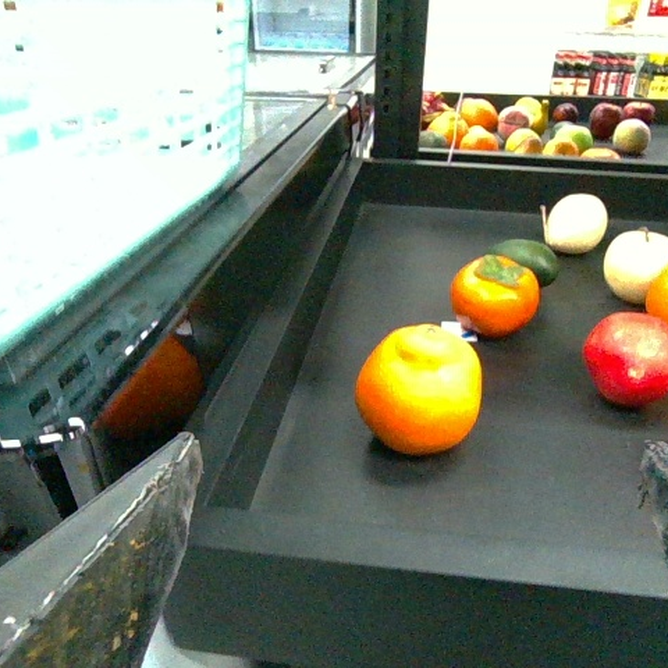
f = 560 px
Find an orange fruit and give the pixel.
(416, 388)
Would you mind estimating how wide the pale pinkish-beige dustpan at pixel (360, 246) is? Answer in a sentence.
This photo doesn't show any pale pinkish-beige dustpan.
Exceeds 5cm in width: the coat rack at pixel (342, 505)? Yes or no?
The camera can't see the coat rack from here.
